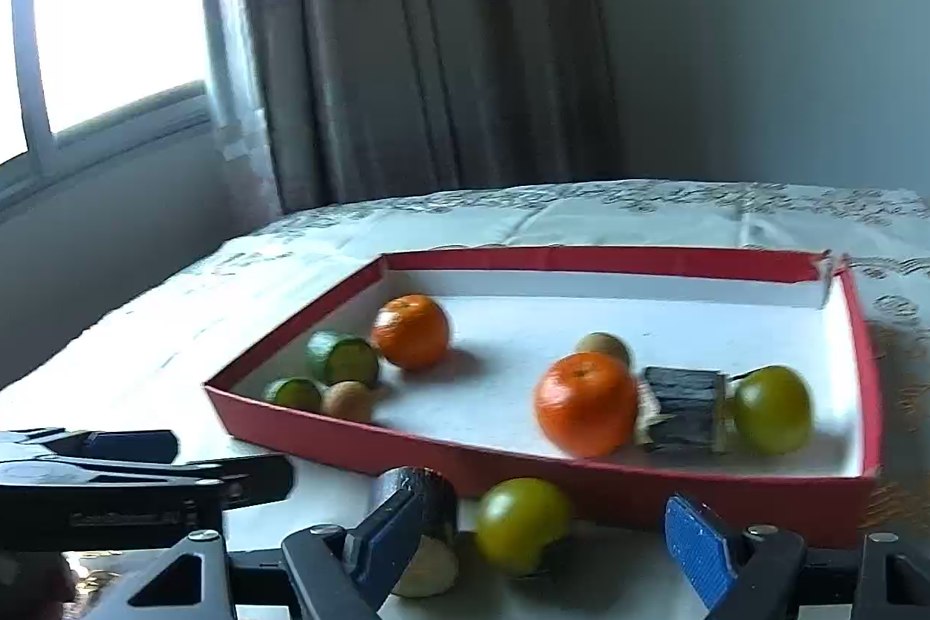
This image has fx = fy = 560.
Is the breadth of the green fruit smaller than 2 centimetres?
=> No
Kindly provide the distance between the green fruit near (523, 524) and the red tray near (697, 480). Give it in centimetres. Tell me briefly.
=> Straight line: 5.5 centimetres.
